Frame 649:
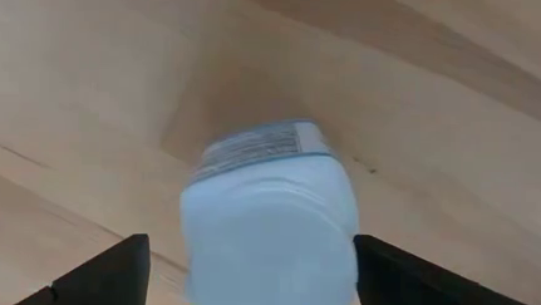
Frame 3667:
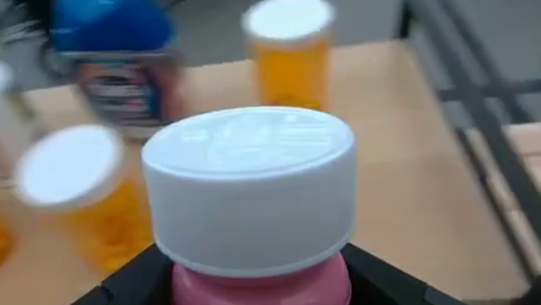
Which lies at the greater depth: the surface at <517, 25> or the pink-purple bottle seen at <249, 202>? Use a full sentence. Depth comparison of the surface at <517, 25> and the pink-purple bottle seen at <249, 202>: the farther is the surface at <517, 25>.
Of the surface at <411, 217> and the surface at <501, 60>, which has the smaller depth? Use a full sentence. Measured from the camera, the closer of the surface at <411, 217> and the surface at <501, 60> is the surface at <411, 217>.
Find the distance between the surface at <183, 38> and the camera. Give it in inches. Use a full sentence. The picture puts the surface at <183, 38> at a depth of 92.5 inches.
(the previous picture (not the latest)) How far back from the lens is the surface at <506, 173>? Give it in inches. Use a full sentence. In camera coordinates, the surface at <506, 173> has a depth of 7.0 inches.
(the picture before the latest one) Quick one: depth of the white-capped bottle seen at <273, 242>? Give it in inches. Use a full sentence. Looking through the camera, the white-capped bottle seen at <273, 242> is about 3.6 inches away.
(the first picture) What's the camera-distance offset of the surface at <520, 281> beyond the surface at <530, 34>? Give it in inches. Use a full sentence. How much farther the surface at <520, 281> is than the surface at <530, 34> from the camera: 1.0 inches.
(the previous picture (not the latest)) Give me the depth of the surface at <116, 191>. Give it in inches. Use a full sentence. The scene depth at the surface at <116, 191> is 6.9 inches.
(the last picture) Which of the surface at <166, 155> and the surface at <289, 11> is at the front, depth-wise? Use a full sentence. From the camera's viewpoint, the closer of the surface at <166, 155> and the surface at <289, 11> is the surface at <166, 155>.
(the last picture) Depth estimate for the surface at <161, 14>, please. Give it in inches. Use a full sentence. Measured from the camera, the surface at <161, 14> is 8.7 inches away.
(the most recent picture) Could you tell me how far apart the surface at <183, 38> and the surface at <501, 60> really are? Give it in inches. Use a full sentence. The Euclidean distance from the surface at <183, 38> to the surface at <501, 60> measures 62.1 inches.
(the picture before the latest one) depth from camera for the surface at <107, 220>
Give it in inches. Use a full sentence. Along the camera's viewing axis, the surface at <107, 220> is 7.0 inches out.
